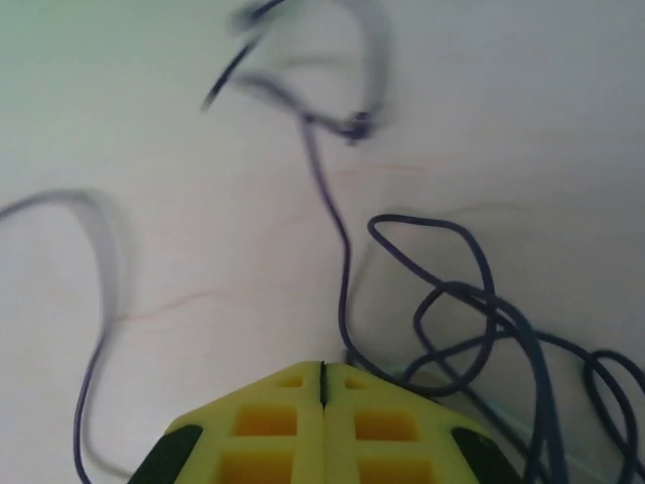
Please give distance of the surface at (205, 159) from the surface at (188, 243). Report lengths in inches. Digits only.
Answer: 1.0
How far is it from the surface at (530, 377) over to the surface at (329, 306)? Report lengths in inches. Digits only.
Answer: 2.0
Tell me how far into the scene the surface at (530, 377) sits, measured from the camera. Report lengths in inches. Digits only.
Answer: 3.6
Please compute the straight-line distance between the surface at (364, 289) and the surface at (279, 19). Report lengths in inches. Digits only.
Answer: 3.2
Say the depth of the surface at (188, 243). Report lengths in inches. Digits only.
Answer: 4.7
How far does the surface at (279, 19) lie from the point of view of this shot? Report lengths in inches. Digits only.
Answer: 4.6
